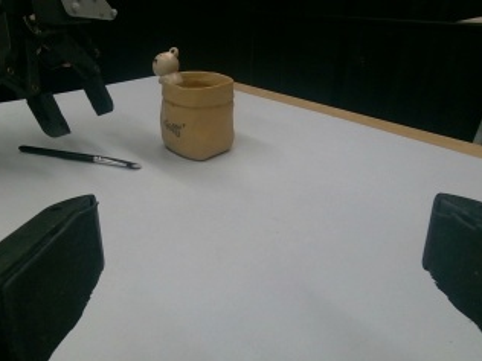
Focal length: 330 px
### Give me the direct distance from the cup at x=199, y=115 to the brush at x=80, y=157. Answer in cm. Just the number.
14

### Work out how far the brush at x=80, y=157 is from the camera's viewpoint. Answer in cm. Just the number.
35

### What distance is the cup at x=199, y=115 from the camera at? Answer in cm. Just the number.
33

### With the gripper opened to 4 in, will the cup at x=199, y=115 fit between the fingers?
Yep.

